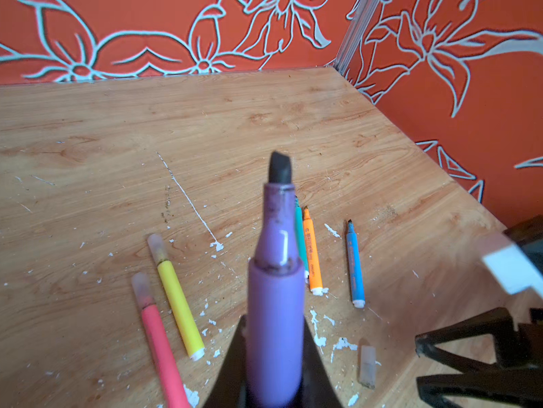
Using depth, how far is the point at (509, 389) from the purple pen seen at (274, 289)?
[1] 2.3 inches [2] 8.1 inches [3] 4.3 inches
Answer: 2
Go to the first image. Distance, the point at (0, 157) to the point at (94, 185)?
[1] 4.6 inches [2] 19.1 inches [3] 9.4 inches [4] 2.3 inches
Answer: 1
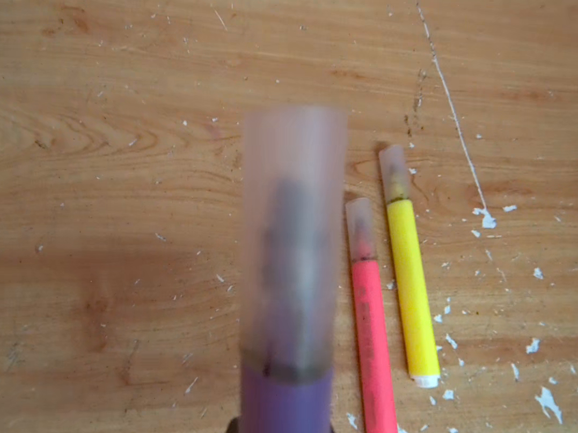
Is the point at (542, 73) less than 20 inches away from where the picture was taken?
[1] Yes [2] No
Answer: 1
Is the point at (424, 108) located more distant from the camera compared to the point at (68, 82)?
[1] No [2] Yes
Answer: 2
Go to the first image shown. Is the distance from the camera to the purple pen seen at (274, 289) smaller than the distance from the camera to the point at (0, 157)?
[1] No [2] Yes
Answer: 2
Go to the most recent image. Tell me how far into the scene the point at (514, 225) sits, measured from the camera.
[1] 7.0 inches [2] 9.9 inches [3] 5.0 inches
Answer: 2
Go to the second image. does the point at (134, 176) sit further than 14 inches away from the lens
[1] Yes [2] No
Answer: 2
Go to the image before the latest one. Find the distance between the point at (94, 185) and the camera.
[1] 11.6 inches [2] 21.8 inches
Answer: 1
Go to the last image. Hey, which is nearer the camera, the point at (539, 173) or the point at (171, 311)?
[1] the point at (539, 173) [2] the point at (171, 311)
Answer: 2
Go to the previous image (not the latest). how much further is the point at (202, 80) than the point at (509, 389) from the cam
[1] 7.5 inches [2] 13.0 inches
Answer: 2
